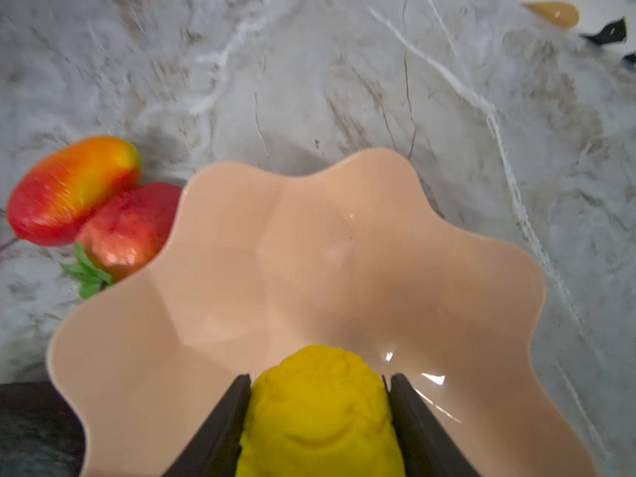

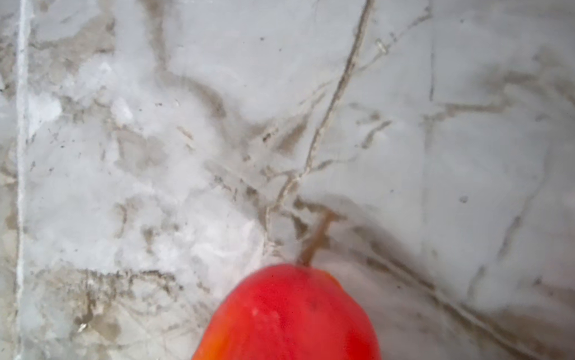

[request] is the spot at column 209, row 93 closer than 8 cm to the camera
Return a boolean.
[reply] False
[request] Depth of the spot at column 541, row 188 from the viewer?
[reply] 10.9 cm from the camera.
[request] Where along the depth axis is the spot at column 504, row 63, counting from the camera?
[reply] Around 11.9 cm.
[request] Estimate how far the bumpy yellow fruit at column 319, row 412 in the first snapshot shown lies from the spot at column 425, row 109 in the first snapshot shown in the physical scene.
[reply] Roughly 24.0 cm in a straight line.
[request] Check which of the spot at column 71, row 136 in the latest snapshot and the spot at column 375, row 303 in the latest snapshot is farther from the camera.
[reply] The spot at column 71, row 136 in the latest snapshot is further away.
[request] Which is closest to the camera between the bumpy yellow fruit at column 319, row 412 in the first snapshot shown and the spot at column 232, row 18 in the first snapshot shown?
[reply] Should be the bumpy yellow fruit at column 319, row 412 in the first snapshot shown.
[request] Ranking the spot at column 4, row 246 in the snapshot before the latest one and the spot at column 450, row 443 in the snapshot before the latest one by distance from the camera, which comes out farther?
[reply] The spot at column 4, row 246 in the snapshot before the latest one.
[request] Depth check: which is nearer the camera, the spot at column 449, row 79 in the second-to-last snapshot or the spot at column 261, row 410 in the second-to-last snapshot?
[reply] the spot at column 261, row 410 in the second-to-last snapshot
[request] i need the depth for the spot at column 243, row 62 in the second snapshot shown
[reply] 13.5 cm, roughly.
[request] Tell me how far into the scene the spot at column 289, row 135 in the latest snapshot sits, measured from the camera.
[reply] The camera is 12.6 cm from the spot at column 289, row 135 in the latest snapshot.
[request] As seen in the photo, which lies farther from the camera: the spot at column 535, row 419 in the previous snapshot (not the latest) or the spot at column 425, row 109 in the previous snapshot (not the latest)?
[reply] It's the spot at column 425, row 109 in the previous snapshot (not the latest).
